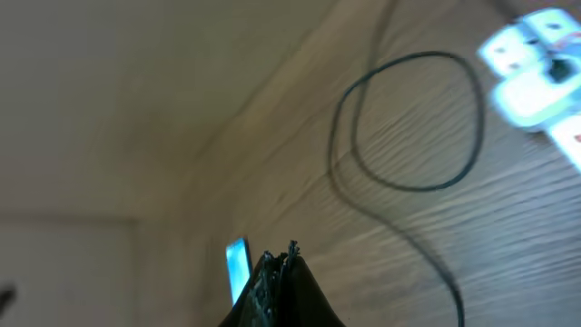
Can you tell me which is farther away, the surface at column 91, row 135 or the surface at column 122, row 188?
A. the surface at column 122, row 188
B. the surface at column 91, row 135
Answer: A
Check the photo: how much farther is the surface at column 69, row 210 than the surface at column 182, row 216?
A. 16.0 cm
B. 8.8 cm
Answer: A
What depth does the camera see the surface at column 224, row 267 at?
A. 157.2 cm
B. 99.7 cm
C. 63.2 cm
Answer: C
